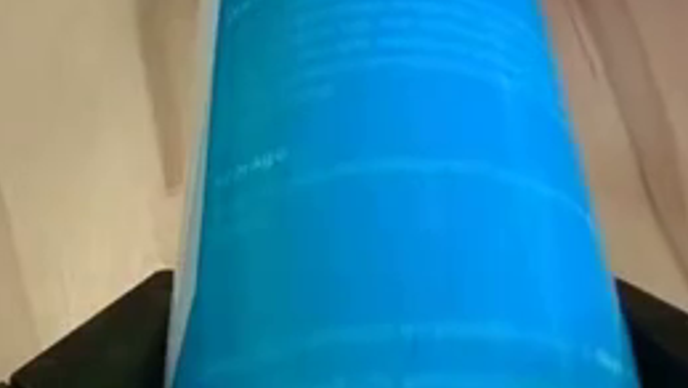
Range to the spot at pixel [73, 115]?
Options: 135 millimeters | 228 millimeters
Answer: 228 millimeters
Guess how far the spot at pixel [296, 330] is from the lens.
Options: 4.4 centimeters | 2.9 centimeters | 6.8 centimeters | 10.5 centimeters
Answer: 6.8 centimeters
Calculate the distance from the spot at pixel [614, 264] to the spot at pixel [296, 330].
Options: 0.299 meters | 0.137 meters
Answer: 0.137 meters
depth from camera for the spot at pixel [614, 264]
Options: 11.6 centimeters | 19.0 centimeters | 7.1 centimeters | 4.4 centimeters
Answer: 19.0 centimeters
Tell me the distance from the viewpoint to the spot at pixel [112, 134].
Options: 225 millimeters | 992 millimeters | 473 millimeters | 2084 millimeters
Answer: 225 millimeters
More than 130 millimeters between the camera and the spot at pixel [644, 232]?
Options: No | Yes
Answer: Yes
